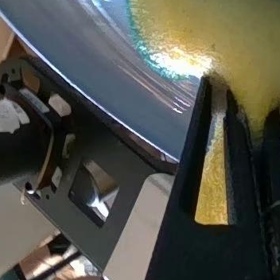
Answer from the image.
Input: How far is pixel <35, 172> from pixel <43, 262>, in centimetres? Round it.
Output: 167 centimetres
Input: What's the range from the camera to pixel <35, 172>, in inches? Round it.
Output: 21 inches
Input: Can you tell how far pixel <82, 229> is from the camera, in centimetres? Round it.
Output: 55 centimetres
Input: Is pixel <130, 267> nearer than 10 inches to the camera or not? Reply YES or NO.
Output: NO
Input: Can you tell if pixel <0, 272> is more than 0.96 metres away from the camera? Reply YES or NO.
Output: YES
